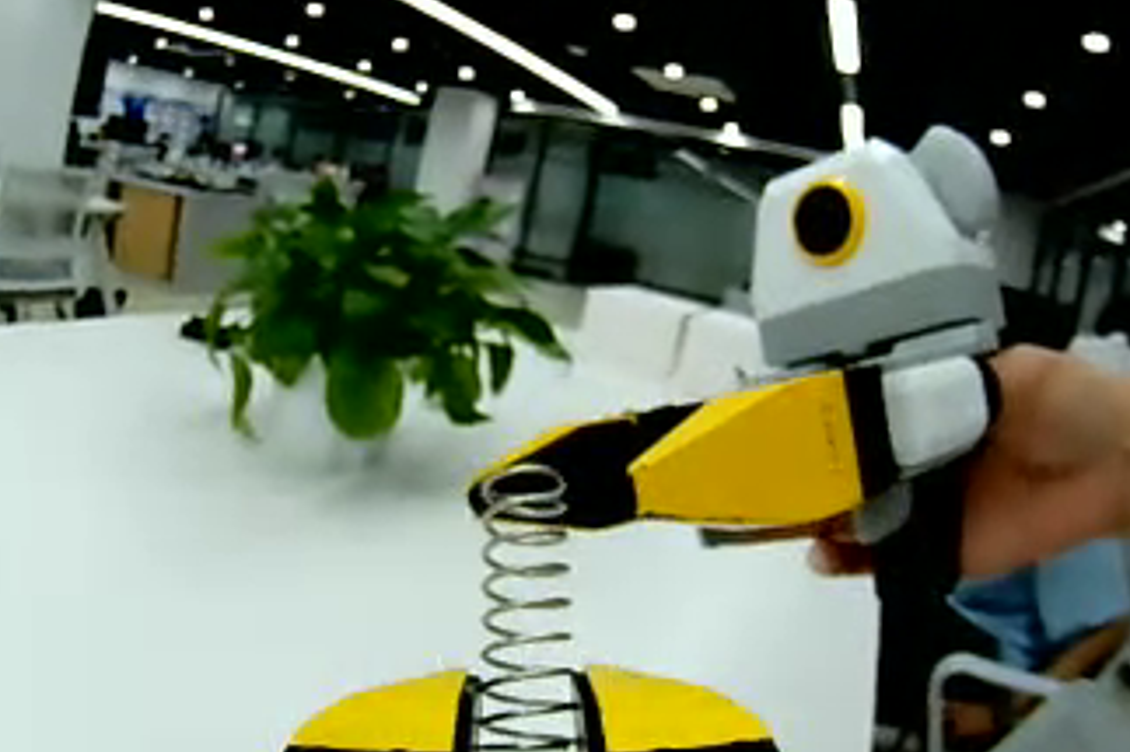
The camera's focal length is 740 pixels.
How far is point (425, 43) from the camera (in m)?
5.673
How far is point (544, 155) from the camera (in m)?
5.553
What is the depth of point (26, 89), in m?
4.560
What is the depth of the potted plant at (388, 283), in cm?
71.6
